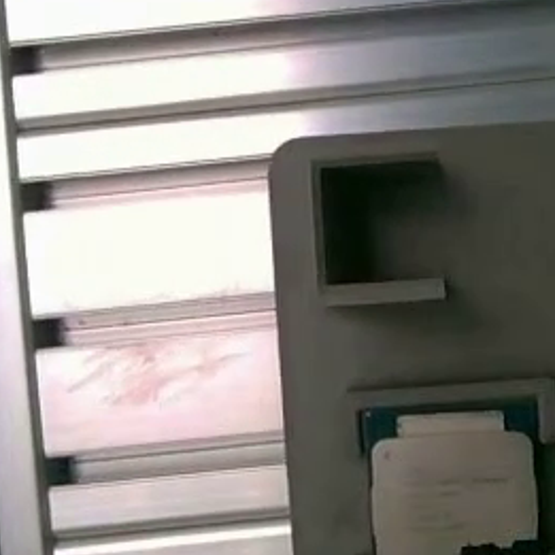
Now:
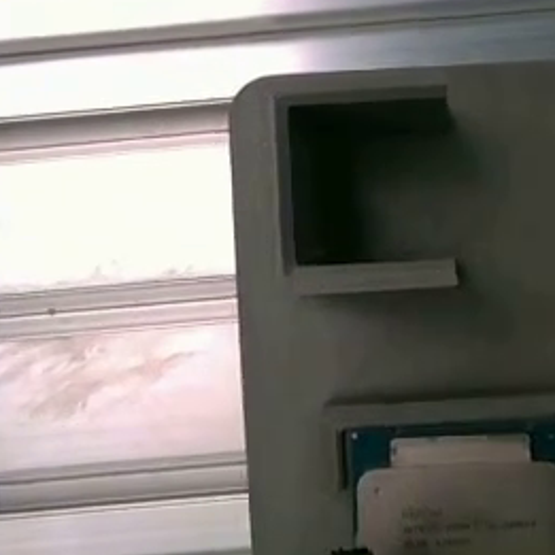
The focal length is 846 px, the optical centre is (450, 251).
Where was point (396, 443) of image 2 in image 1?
[401, 419]
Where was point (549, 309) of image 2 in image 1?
[518, 315]
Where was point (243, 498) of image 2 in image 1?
[280, 467]
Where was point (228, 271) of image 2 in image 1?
[268, 289]
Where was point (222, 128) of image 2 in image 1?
[262, 177]
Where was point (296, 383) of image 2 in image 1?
[322, 376]
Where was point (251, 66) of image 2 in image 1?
[283, 129]
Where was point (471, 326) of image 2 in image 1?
[457, 329]
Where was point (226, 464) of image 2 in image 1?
[266, 441]
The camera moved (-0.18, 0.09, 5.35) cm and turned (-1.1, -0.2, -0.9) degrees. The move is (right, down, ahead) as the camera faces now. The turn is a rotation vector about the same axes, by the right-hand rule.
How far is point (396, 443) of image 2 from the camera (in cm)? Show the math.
Match in image 1: (401, 419)
Lens distortion: small
Without the rotation = (401, 419) rotated by (1.1, 0.2, 0.9) degrees = (402, 401)
Disparity in y = 401 − 443 = -42 px
Pixels from centre = 401 − 251 = 150 px
Depth = (focal length × move down − pixels from centre × move ahead) ÷ disparity = (846 × 0.09 − 150 × 5.35) ÷ (-42) = (76.14 − 802.5) ÷ (-42) = -726.36 ÷ (-42) = 17.3 cm
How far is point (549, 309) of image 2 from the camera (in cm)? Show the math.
Match in image 1: (518, 315)
Lens distortion: small
Without the rotation = (518, 315) rotated by (1.1, 0.2, 0.9) degrees = (520, 300)
Disparity in x = 520 − 549 = -29 px
Pixels from centre = 520 − 450 = 70 px
Depth = (focal length × move right − pixels from centre × move ahead) ÷ disparity = (846 × (-0.18) − 70 × 5.35) ÷ (-29) = (-152.28 − 374.5) ÷ (-29) = -526.78 ÷ (-29) = 18.2 cm
